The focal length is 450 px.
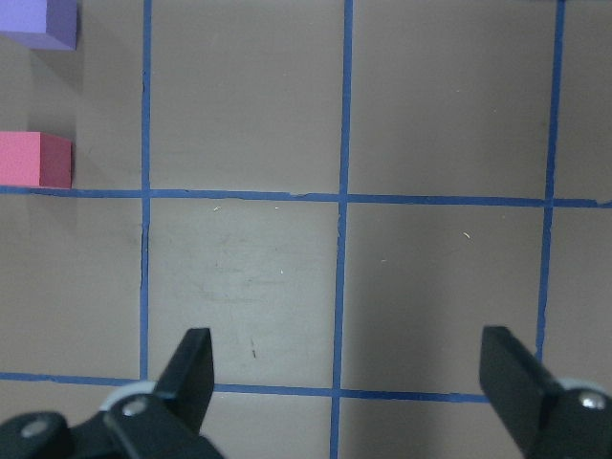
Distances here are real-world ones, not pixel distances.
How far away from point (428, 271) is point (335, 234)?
119mm

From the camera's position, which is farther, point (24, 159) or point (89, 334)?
point (89, 334)

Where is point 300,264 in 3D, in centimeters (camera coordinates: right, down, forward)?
(-1.6, 4.4, 53.8)

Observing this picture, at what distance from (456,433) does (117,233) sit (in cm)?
48.0

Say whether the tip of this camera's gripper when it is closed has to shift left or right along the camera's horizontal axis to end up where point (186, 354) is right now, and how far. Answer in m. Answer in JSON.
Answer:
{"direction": "left", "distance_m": 0.047}

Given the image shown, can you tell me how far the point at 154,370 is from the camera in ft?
1.82

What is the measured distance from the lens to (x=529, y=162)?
520mm

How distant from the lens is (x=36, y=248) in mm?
552

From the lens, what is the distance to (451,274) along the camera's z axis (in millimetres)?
531

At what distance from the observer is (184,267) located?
545mm

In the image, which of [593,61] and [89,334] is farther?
[89,334]

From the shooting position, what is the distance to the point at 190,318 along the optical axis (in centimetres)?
54.8

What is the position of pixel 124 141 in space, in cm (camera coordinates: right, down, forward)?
(-22.9, -10.5, 54.0)

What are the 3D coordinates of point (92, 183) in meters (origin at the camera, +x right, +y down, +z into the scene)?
(-0.270, -0.055, 0.545)

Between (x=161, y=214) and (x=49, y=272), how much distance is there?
0.523ft

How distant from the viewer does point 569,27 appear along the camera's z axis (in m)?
0.51

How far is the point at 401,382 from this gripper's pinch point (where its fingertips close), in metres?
0.42

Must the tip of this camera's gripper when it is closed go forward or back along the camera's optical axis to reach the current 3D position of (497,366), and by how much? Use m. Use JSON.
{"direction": "back", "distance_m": 0.028}

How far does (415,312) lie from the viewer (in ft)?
1.76

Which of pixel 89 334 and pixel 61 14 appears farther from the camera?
pixel 89 334

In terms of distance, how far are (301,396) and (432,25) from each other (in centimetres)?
46.7

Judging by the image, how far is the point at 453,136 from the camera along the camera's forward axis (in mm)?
522

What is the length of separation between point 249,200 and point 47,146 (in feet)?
0.76

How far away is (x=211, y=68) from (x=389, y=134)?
0.738 feet

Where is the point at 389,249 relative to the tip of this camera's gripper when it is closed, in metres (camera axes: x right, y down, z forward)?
(0.079, -0.013, 0.373)
